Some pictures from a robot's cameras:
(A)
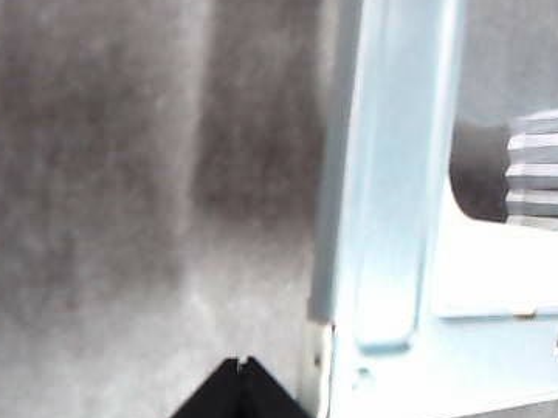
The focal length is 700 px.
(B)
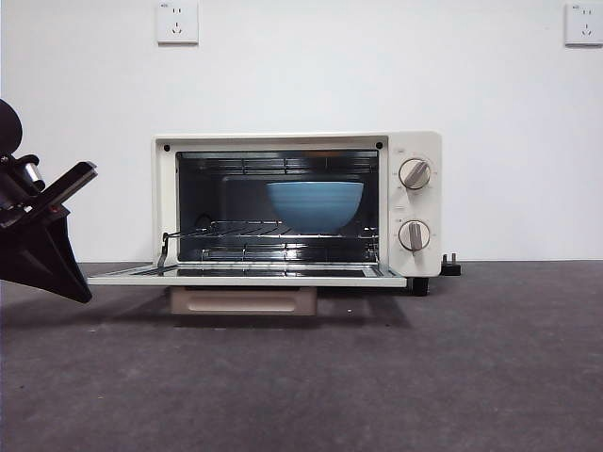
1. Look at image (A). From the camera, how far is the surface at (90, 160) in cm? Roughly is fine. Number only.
14
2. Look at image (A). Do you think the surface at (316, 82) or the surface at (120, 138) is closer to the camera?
surface at (120, 138)
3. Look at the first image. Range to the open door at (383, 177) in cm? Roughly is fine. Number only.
12
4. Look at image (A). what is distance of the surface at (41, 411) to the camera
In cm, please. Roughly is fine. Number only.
13
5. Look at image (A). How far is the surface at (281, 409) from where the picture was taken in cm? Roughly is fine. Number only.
11
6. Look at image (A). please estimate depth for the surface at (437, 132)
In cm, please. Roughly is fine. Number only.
13
